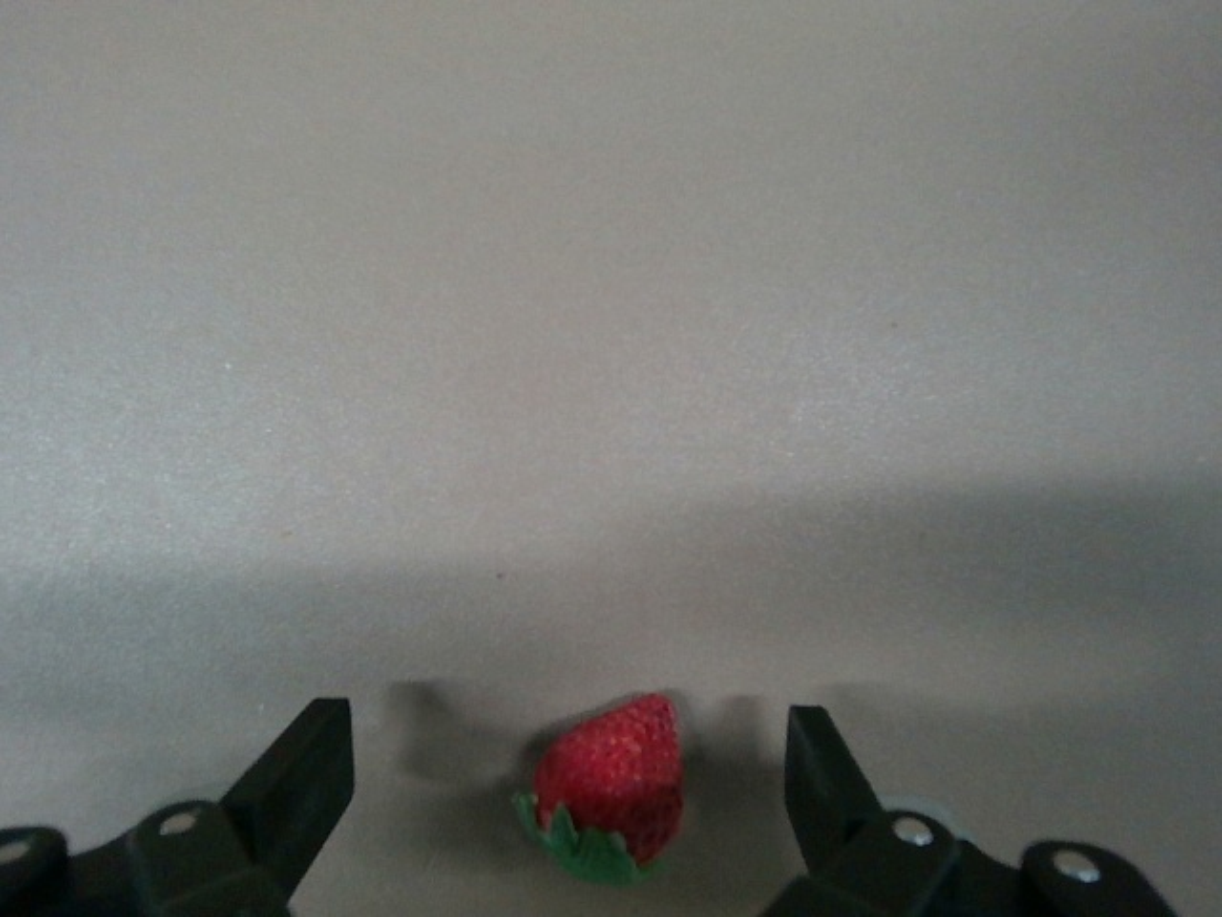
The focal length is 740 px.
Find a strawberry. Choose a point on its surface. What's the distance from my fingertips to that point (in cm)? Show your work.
Where the fingertips would meet: at (570, 746), depth: about 16.4 cm
Strawberry: at (604, 807), depth: about 14.7 cm
Ahead = object depth - fingertip depth = 14.7 - 16.4 = -1.7 cm
Right of the fingertips: about 0.8 cm
Down from the fingertips: about 0.6 cm
Distance = sqrt(ahead^2 + right^2 + down^2) = sqrt((-1.7)^2 + 0.8^2 + 0.6^2) = 2.0 cm
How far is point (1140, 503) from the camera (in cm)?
16.7
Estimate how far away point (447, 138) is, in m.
0.168
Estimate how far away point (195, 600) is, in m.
0.161
